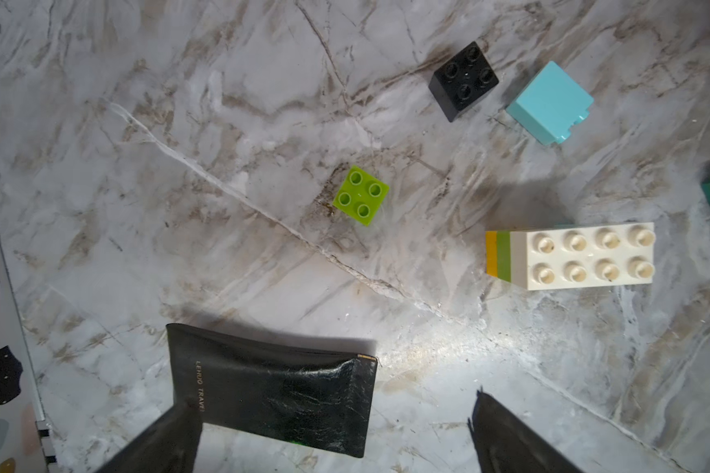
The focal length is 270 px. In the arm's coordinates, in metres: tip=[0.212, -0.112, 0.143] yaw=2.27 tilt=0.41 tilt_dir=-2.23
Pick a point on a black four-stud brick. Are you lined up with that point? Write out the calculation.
Black four-stud brick: at (463, 79)
Spot straight below the gripper: (351, 307)
Error right in the picture ≈ 0.078 m
Error up in the picture ≈ 0.154 m
Picture right, in the arm's axes = (cos(yaw), sin(yaw)) = (cos(2.27), sin(2.27)) = (-0.644, 0.765)
Picture up, in the arm's axes = (-sin(yaw), cos(yaw)) = (-0.765, -0.644)
Move = error right × picture right + error up × picture up = 0.078 × (-0.644, 0.765) + 0.154 × (-0.765, -0.644) = (-0.168, -0.040) m
Goal = tip + move = (0.212, -0.112) + (-0.168, -0.040) = (0.044, -0.152) m
Length of the move = √((-0.168)² + (-0.040)²) = 0.173 m
Lined up (within 0.02 m)? 0.173 ≥ 0.02, so no
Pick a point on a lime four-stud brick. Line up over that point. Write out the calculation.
Lime four-stud brick: at (361, 196)
Spot straight below the gripper: (351, 307)
Error right in the picture ≈ 0.008 m
Error up in the picture ≈ 0.083 m
Picture right, in the arm's axes = (cos(yaw), sin(yaw)) = (cos(2.27), sin(2.27)) = (-0.644, 0.765)
Picture up, in the arm's axes = (-sin(yaw), cos(yaw)) = (-0.765, -0.644)
Move = error right × picture right + error up × picture up = 0.008 × (-0.644, 0.765) + 0.083 × (-0.765, -0.644) = (-0.069, -0.047) m
Goal = tip + move = (0.212, -0.112) + (-0.069, -0.047) = (0.143, -0.159) m
Length of the move = √((-0.069)² + (-0.047)²) = 0.083 m
Already lined up (within 0.02 m)? 0.083 ≥ 0.02, so no
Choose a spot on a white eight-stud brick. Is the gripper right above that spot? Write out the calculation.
White eight-stud brick: at (588, 257)
Spot straight below the gripper: (351, 307)
Error right in the picture ≈ 0.135 m
Error up in the picture ≈ 0.044 m
Picture right, in the arm's axes = (cos(yaw), sin(yaw)) = (cos(2.27), sin(2.27)) = (-0.644, 0.765)
Picture up, in the arm's axes = (-sin(yaw), cos(yaw)) = (-0.765, -0.644)
Move = error right × picture right + error up × picture up = 0.135 × (-0.644, 0.765) + 0.044 × (-0.765, -0.644) = (-0.121, 0.075) m
Goal = tip + move = (0.212, -0.112) + (-0.121, 0.075) = (0.091, -0.037) m
Length of the move = √((-0.121)² + 0.075²) = 0.142 m
Lined up (within 0.02 m)? 0.142 ≥ 0.02, so no
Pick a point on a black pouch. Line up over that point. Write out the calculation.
Black pouch: at (279, 402)
Spot straight below the gripper: (351, 307)
Error right in the picture ≈ -0.059 m
Error up in the picture ≈ -0.072 m
Picture right, in the arm's axes = (cos(yaw), sin(yaw)) = (cos(2.27), sin(2.27)) = (-0.644, 0.765)
Picture up, in the arm's axes = (-sin(yaw), cos(yaw)) = (-0.765, -0.644)
Move = error right × picture right + error up × picture up = -0.059 × (-0.644, 0.765) + (-0.072) × (-0.765, -0.644) = (0.093, 0.001) m
Goal = tip + move = (0.212, -0.112) + (0.093, 0.001) = (0.305, -0.111) m
Length of the move = √(0.093² + 0.001²) = 0.093 m
Already lined up (within 0.02 m)? 0.093 ≥ 0.02, so no
